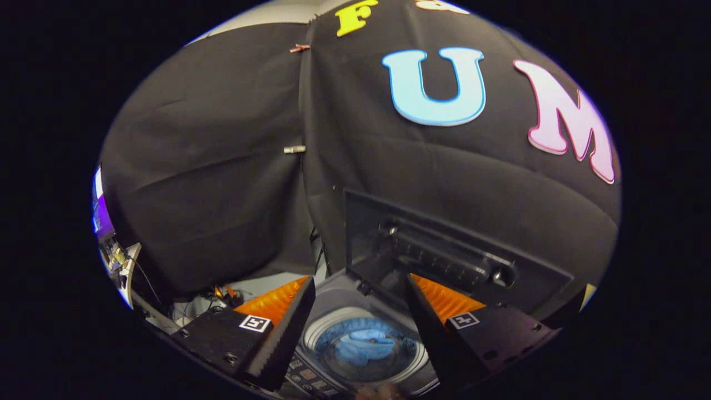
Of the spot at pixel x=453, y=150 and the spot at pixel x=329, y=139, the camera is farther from the spot at pixel x=329, y=139.
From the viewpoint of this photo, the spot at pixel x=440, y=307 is 0.09 m away.
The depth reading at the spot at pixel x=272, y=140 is 0.73 m.
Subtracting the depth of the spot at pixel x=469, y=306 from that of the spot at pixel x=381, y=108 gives 0.42 m.
